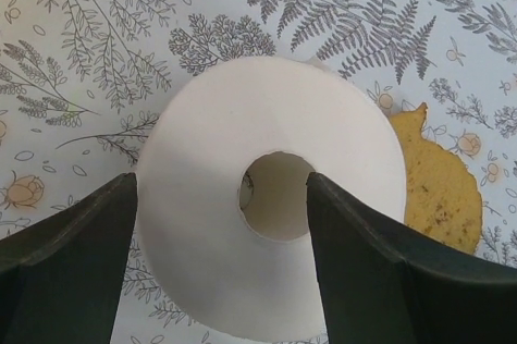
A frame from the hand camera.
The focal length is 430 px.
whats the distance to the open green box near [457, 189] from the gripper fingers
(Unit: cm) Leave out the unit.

not in frame

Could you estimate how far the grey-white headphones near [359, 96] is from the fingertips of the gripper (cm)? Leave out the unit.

no grey-white headphones in view

lateral delta fingertips to the plain white paper towel roll near [202, 200]
(Unit: cm) Leave out the unit. Count right as positive.

-0.6

